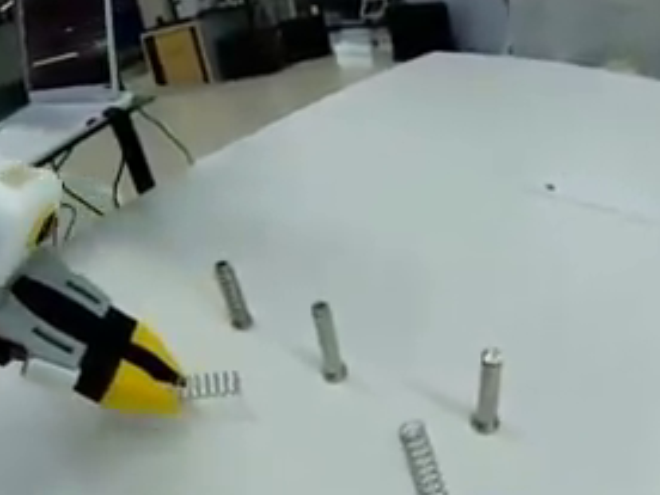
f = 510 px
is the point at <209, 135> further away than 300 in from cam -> no
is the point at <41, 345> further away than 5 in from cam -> yes
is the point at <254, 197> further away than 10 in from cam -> yes
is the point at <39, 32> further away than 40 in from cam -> no
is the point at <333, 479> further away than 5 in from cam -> yes
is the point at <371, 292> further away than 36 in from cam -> no
